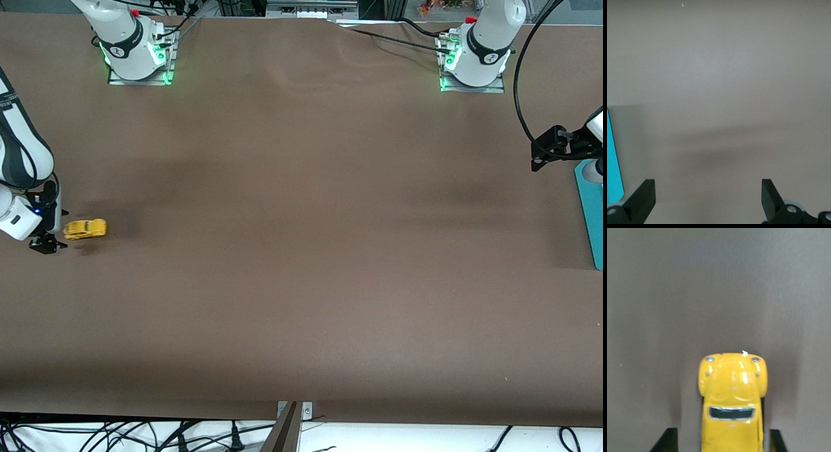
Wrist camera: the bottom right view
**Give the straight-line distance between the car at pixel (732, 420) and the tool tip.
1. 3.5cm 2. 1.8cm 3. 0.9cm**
1. 3.5cm

